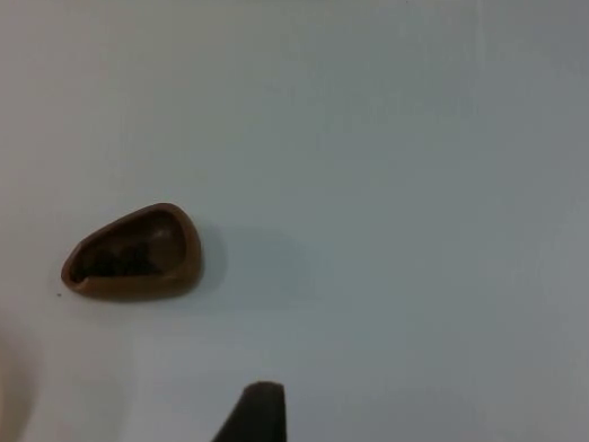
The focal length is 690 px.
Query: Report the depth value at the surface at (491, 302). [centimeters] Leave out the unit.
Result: 45.9
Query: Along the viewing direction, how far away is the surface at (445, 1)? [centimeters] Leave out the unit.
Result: 70.7
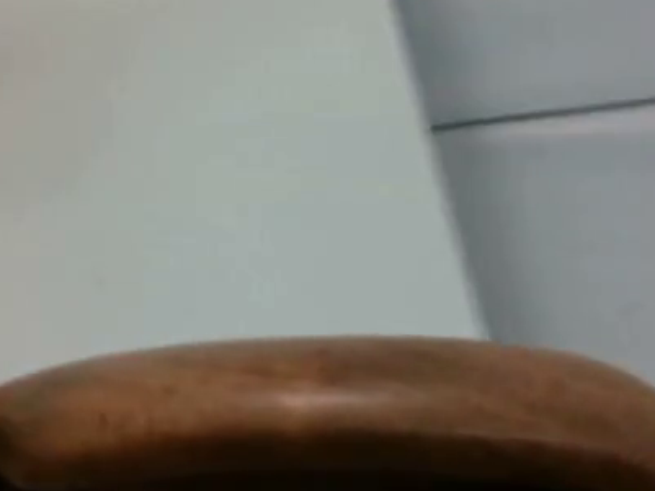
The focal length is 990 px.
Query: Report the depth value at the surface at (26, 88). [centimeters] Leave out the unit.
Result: 38.0
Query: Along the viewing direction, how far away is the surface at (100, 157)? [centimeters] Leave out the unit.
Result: 40.3
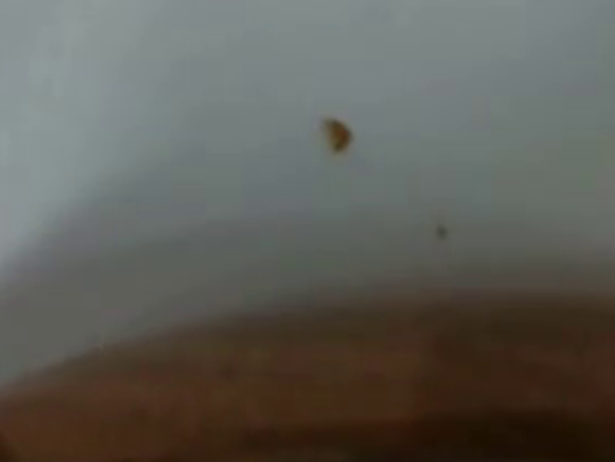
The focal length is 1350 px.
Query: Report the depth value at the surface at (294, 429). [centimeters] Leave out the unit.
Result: 10.7
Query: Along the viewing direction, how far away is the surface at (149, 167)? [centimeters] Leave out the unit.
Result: 12.3
